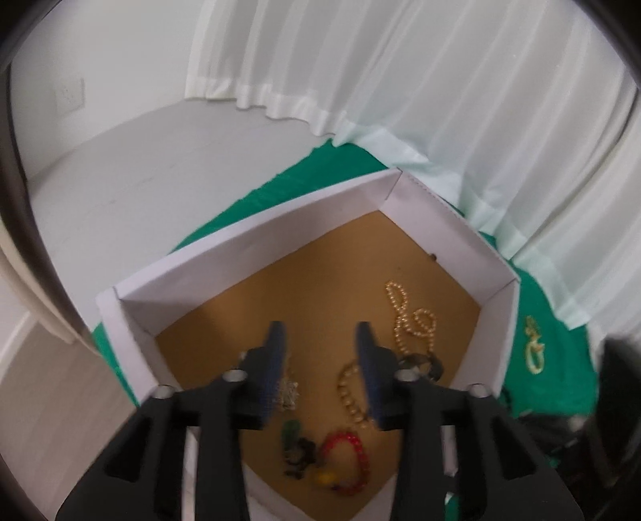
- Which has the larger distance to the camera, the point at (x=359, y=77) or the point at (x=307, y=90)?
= point at (x=307, y=90)
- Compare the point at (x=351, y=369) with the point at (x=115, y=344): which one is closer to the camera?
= point at (x=115, y=344)
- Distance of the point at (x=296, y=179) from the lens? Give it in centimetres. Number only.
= 47
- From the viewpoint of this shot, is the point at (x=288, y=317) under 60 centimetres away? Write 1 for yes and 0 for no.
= 1
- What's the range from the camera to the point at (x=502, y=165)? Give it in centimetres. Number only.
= 46
